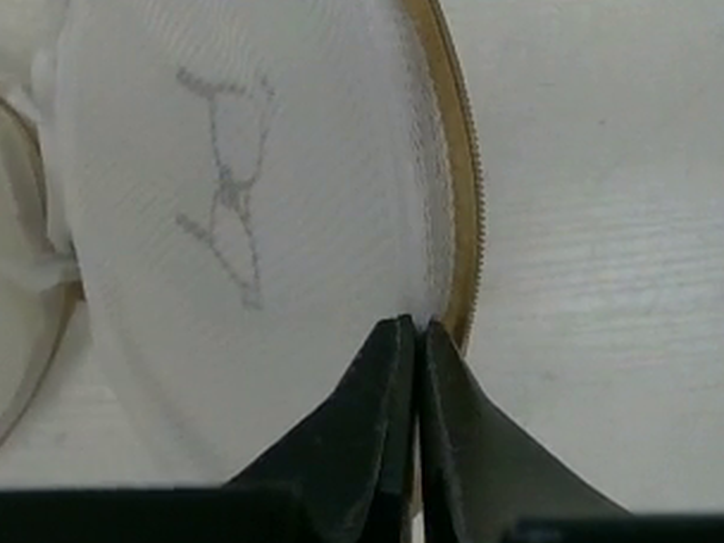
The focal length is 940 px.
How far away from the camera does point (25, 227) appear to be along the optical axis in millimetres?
265

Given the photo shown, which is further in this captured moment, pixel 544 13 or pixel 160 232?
pixel 544 13

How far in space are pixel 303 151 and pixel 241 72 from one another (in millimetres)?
20

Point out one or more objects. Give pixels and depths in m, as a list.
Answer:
- bra symbol (232, 163): 0.180 m

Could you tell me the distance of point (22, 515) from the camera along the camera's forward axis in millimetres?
36

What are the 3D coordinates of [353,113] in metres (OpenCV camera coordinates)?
(-0.001, -0.026, 0.150)

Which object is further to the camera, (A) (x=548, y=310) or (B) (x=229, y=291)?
(A) (x=548, y=310)

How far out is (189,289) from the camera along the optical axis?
20.2 centimetres

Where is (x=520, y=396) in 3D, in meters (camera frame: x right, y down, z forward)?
(0.051, 0.040, 0.304)

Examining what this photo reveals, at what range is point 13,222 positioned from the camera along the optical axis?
264 mm

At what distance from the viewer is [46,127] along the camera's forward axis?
0.26 m

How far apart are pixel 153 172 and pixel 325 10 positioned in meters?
0.07

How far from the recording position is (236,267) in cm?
18.7

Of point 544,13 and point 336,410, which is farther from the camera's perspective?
point 544,13

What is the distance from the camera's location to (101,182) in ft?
0.71

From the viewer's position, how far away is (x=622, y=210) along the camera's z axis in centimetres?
29.0

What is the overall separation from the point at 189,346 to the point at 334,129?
0.07 meters

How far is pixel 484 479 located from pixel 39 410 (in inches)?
9.79
